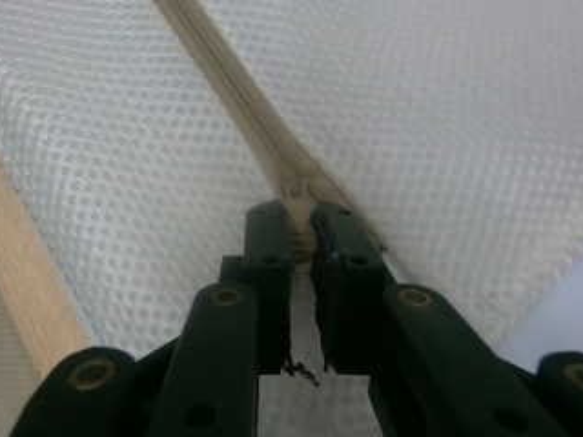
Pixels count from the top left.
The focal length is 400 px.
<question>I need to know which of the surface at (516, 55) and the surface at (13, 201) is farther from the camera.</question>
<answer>the surface at (516, 55)</answer>
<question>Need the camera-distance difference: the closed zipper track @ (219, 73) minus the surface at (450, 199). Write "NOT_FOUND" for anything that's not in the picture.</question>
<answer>2.2 cm</answer>
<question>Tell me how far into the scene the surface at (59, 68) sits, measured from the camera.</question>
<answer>13.1 cm</answer>
